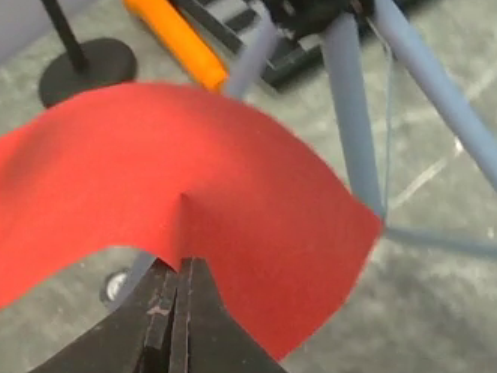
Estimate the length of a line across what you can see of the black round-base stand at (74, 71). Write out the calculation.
True size ≈ 11.1 cm
Edges: (39, 83), (132, 53)
Size in the image = √((132 − 39)² + (83 − 53)²) = 98 px
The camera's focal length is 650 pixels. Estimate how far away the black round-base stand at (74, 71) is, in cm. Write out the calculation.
Distance from the camera = focal length × true size / size in the image = 650 × 11.1 / 98 = 73.6 cm
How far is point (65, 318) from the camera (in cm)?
53.1
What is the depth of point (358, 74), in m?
0.343
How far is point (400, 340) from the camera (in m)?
0.437
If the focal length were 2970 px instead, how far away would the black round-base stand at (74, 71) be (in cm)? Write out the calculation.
Distance from the camera = focal length × true size / size in the image = 2970 × 11.1 / 98 = 336.4 cm
